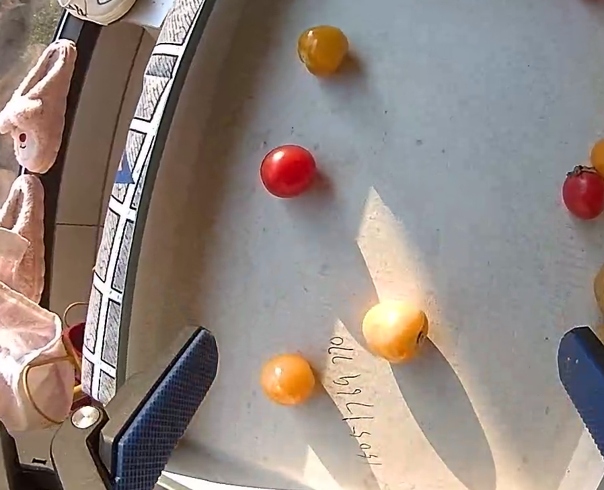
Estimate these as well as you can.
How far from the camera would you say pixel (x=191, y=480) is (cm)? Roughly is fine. About 17 centimeters from the camera.
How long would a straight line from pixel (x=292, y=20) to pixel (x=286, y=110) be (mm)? I get 46 millimeters.
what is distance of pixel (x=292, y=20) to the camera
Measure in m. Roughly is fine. 0.17 meters or so.
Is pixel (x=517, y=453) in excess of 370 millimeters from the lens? No.
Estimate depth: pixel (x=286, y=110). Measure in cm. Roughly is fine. That's 17 centimeters.
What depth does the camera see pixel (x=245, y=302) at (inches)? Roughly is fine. It's roughly 7 inches from the lens.
